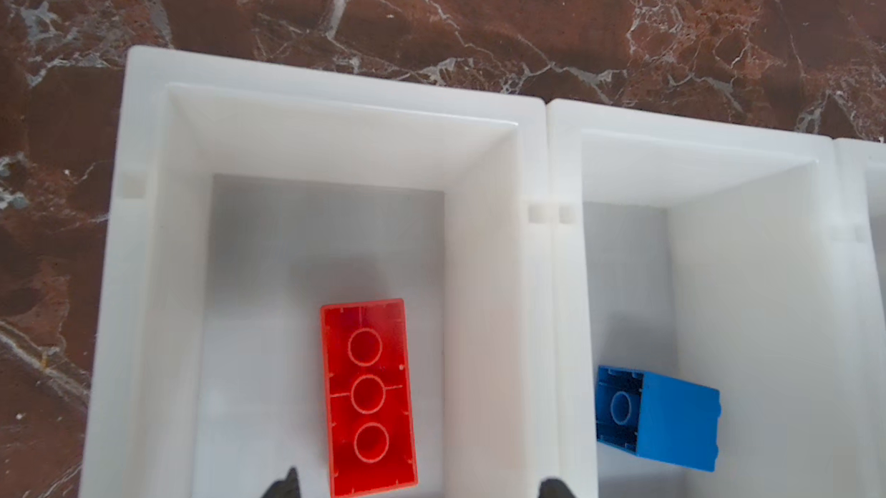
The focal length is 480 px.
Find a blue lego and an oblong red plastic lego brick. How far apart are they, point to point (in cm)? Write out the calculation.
Blue lego: at (657, 415), depth ~ 19.7 cm
Oblong red plastic lego brick: at (371, 429), depth ~ 17.8 cm
Offset in the image plane ~ 11.5 cm
Depth offset = 19.7 - 17.8 = 1.9 cm
Distance = sqrt(offset in the image plane**2 + depth offset**2) = sqrt(11.5**2 + 1.9**2) = 11.7 cm
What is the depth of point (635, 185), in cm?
21.2
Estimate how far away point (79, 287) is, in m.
0.183
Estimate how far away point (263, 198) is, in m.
0.201
